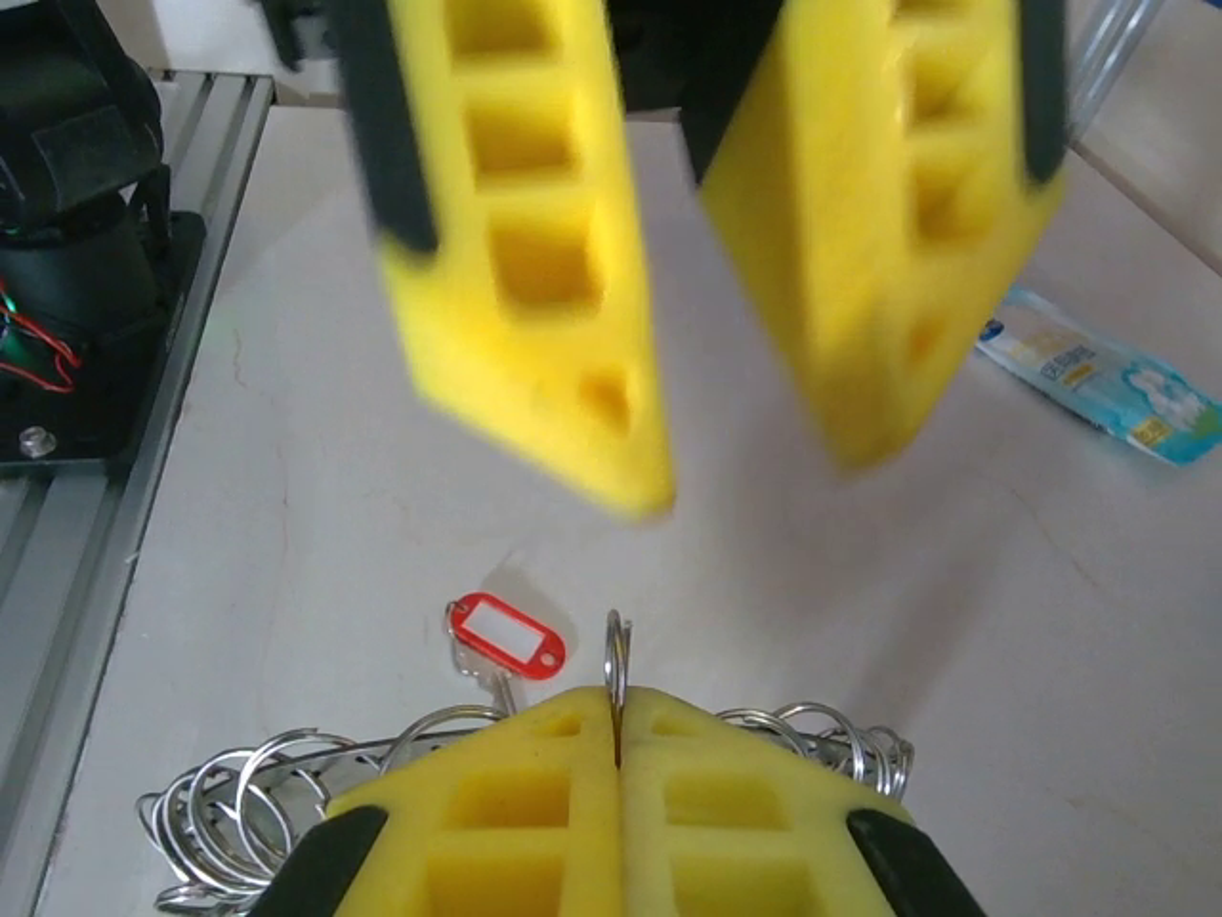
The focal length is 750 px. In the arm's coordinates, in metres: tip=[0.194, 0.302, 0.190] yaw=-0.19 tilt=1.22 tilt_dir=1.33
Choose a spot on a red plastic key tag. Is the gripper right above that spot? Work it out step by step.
Red plastic key tag: at (506, 635)
Where the gripper would land: below the image
Error right in the image ≈ -0.019 m
Error up in the image ≈ 0.107 m
Image right, in the arm's axes = (cos(yaw), sin(yaw)) = (cos(-0.19), sin(-0.19)) = (0.982, -0.189)
Image up, in the arm's axes = (-sin(yaw), cos(yaw)) = (0.189, 0.982)
Move = error right · image right + error up · image up = -0.019 · (0.982, -0.189) + 0.107 · (0.189, 0.982) = (0.002, 0.109) m
New position = tip + move = (0.194, 0.302) + (0.002, 0.109) = (0.196, 0.411) m
Length of the move = √(0.002² + 0.109²) = 0.109 m
Lined up (within 0.02 m)? 0.109 ≥ 0.02, so no
